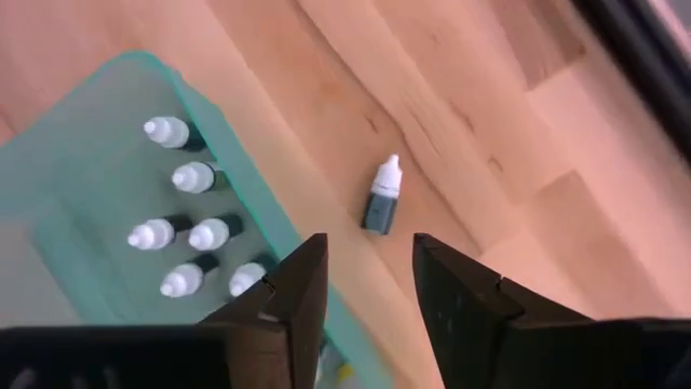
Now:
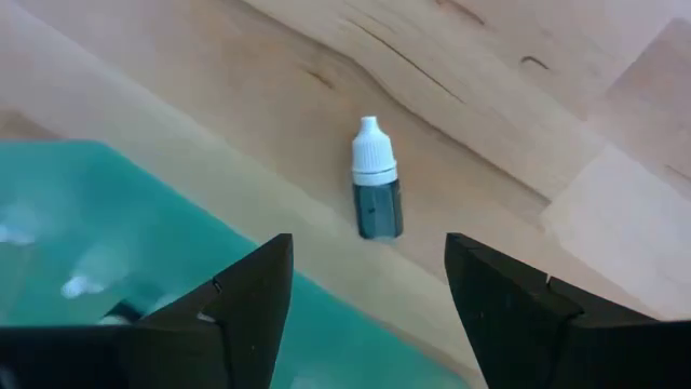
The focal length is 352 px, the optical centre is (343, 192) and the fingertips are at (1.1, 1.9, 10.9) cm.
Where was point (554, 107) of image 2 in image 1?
[500, 193]
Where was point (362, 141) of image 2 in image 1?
[386, 166]
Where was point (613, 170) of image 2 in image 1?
[524, 246]
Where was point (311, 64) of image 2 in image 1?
[369, 113]
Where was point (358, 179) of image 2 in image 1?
[375, 189]
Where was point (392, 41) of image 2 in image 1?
[421, 120]
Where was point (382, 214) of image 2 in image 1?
[381, 216]
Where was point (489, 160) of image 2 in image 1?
[454, 212]
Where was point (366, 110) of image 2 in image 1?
[393, 151]
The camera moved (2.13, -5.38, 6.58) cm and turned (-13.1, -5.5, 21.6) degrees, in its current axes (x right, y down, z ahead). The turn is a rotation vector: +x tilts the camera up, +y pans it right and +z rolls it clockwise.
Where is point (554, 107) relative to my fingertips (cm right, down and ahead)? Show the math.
Match in image 1: (500, 193)
Lens distortion: small
Without the rotation = (500, 193) rotated by (13.1, 5.5, -21.6) degrees = (523, 40)
Parallax in y = 40 - 107 = -67 px
Pixels from centre = 40 - 192 = -152 px
Depth = (focal length · move down - pixels from centre · move ahead) / parallax = (352 · (-5.38) - (-152) · 6.58) / (-67) = (-1893.76 - (-1000.16)) / (-67) = -893.6 / (-67) = 13.3 cm
Right of the camera = (x - centre x) · depth / focal length = (554 - 343) · 13.3 / 352 = 8.0 cm
Down from the camera = (y - centre y) · depth / focal length = (107 - 192) · 13.3 / 352 = -3.2 cm
Offset = (right, down, depth) - fingertips = (8.0, -3.2, 13.3) - (1.1, 1.9, 10.9) = (6.9, -5.1, 2.4) cm
Would the fingertips close on that exact spot? no
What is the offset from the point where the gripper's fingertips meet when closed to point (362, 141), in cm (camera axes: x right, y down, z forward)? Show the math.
Match in image 1: (386, 166)
Lens distortion: small
Without the rotation = (386, 166) rotated by (13.1, 5.5, -21.6) degrees = (394, 61)
Parallax in y = 61 - 141 = -80 px
Pixels from centre = 61 - 192 = -131 px
Depth = (focal length · move down - pixels from centre · move ahead) / parallax = (352 · (-5.38) - (-131) · 6.58) / (-80) = (-1893.76 - (-861.98)) / (-80) = -1031.78 / (-80) = 12.9 cm
Right of the camera = (x - centre x) · depth / focal length = (362 - 343) · 12.9 / 352 = 0.7 cm
Down from the camera = (y - centre y) · depth / focal length = (141 - 192) · 12.9 / 352 = -1.9 cm
Offset = (right, down, depth) - fingertips = (0.7, -1.9, 12.9) - (1.1, 1.9, 10.9) = (-0.4, -3.8, 2.0) cm
Would the fingertips close on that exact spot? no
